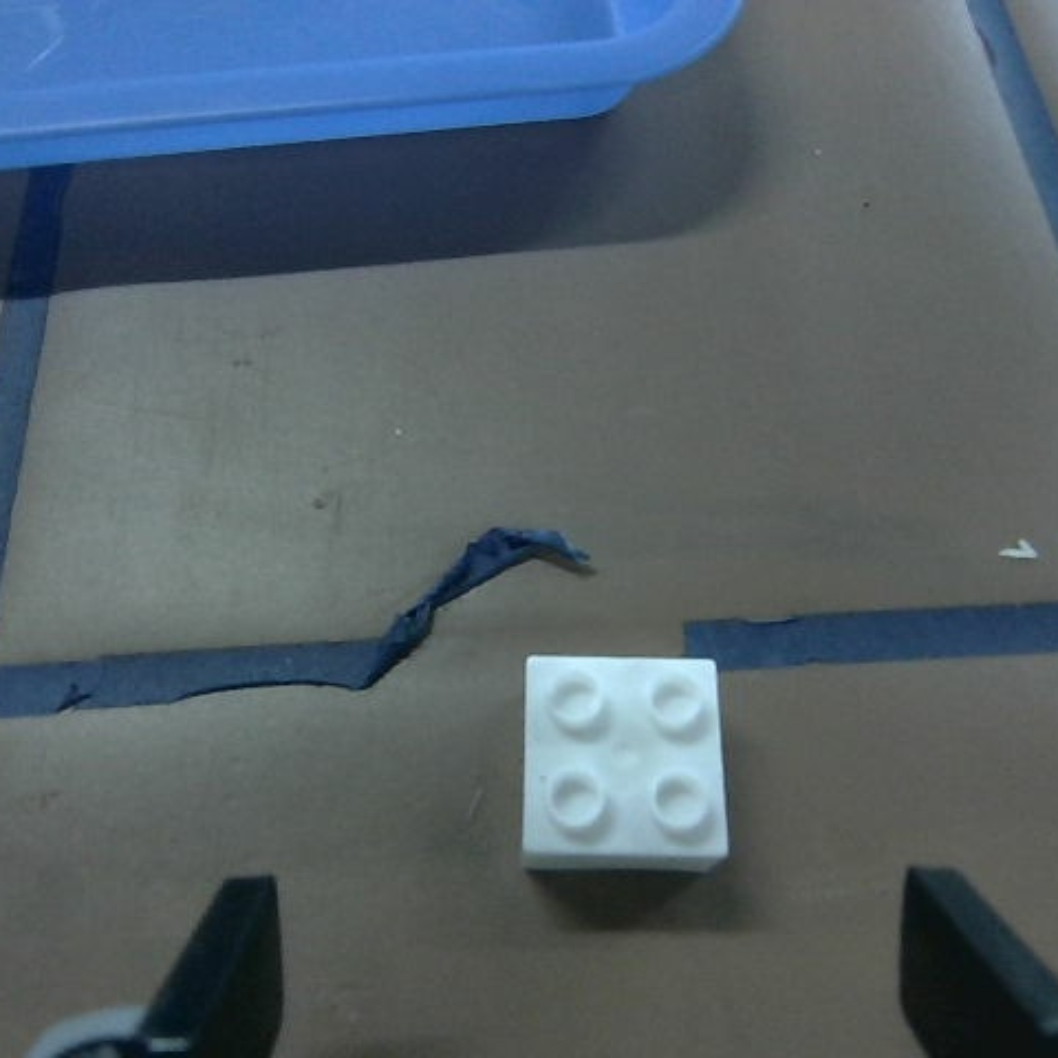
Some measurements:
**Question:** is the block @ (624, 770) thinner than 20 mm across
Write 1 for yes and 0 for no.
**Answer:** 0

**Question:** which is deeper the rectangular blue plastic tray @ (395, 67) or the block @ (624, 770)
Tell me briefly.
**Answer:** The rectangular blue plastic tray.

